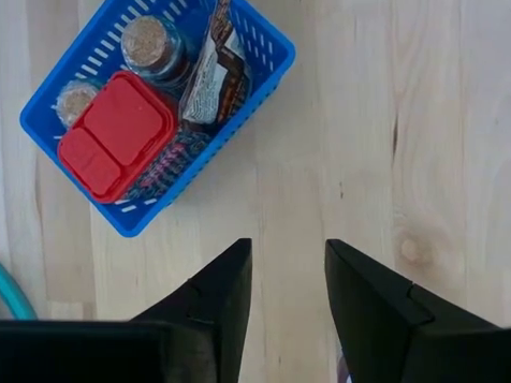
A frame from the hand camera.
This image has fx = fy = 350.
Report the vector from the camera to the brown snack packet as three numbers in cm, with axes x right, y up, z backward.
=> (-2.3, 6.3, -20.9)
